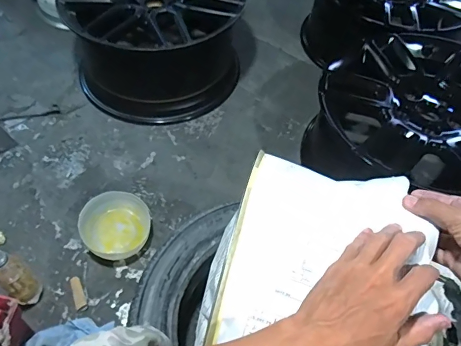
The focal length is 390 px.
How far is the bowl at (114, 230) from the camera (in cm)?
90.3
